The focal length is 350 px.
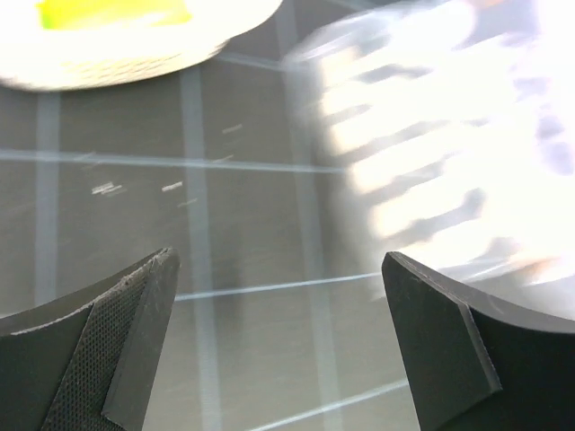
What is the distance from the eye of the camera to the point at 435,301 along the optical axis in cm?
10.1

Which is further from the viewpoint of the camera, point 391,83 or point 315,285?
point 391,83

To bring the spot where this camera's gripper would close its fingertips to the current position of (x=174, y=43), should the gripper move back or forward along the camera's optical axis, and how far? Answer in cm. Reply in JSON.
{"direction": "forward", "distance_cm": 6.9}

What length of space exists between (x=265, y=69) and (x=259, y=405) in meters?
0.306

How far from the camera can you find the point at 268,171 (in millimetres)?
328

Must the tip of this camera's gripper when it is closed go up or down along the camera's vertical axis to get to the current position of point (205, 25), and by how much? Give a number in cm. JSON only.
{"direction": "up", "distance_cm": 14.4}

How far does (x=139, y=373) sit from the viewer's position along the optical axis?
11.1 centimetres

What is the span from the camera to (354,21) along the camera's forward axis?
427 millimetres

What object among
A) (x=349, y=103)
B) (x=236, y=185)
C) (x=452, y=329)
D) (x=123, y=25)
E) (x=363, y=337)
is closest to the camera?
(x=452, y=329)

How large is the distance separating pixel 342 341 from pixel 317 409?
61 mm

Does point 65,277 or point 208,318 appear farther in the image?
point 208,318

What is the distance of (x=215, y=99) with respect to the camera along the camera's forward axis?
12.56 inches

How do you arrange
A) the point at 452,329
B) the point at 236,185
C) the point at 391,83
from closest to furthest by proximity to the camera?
the point at 452,329, the point at 236,185, the point at 391,83

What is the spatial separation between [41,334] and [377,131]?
0.389 metres

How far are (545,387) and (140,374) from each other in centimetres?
10.7

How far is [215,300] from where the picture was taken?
0.281 metres

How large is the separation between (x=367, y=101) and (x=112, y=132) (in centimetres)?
27.5

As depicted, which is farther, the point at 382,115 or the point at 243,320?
the point at 382,115

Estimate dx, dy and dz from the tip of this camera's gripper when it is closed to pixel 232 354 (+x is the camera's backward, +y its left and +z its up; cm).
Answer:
(-12.9, 4.1, -9.0)

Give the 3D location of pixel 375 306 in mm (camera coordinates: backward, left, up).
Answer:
(-352, -87, -89)

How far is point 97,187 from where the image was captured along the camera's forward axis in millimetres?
260

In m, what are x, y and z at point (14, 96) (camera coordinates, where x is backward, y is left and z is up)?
(-0.247, 0.194, 0.086)

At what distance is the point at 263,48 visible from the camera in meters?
0.356

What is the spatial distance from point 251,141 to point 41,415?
28.0 centimetres

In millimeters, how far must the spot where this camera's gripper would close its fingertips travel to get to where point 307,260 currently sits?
181

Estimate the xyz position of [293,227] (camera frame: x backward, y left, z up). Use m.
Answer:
(-0.328, -0.005, -0.009)

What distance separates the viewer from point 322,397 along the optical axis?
1.001ft
